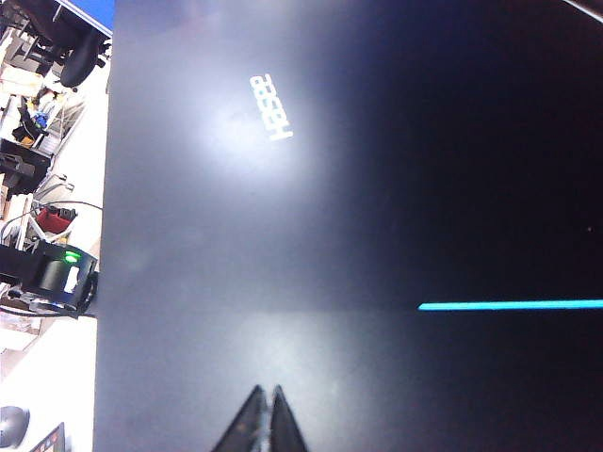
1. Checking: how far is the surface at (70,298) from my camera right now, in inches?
19.2
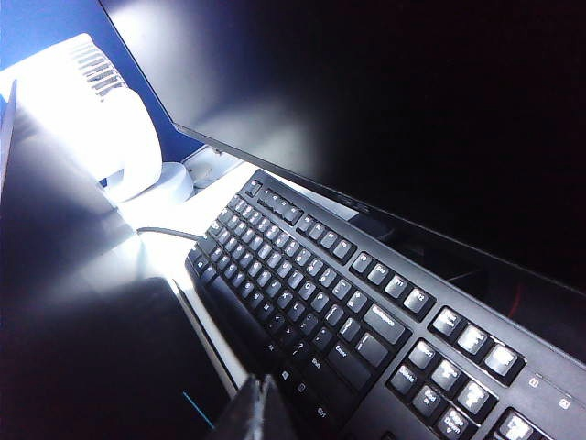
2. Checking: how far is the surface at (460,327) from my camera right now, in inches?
10.4
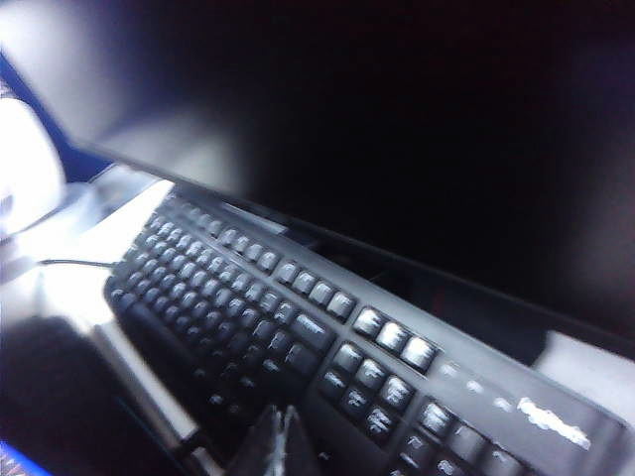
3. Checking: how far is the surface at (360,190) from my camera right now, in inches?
8.1
